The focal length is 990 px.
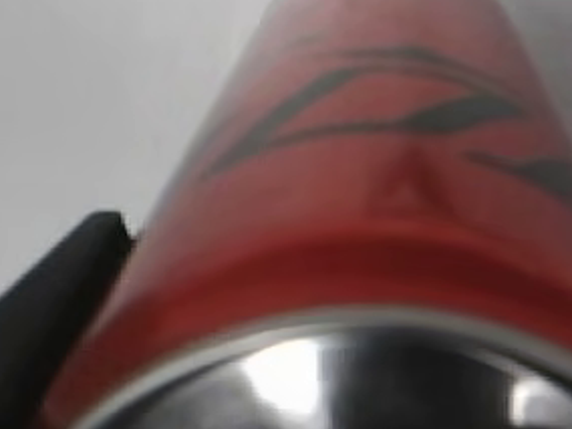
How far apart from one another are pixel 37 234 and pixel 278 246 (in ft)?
0.521

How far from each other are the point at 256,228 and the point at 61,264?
0.034 metres

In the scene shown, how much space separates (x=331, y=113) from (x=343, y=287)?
0.032 meters

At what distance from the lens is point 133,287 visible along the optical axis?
8.6 centimetres

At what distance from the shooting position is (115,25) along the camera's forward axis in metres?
0.204

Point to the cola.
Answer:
(379, 103)

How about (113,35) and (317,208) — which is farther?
(113,35)

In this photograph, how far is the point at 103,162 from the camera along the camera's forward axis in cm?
21.7

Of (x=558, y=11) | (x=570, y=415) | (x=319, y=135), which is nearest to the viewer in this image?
(x=570, y=415)

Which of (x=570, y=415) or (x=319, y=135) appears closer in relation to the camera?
(x=570, y=415)

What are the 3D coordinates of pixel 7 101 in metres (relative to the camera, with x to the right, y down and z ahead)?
(-0.058, -0.024, 0.214)

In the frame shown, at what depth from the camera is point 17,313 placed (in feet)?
0.323

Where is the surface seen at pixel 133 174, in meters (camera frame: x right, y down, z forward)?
(-0.032, -0.009, 0.218)

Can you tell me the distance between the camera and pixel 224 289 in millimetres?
75

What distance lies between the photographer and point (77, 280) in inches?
4.07

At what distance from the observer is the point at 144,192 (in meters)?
0.219

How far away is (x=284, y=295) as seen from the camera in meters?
0.072
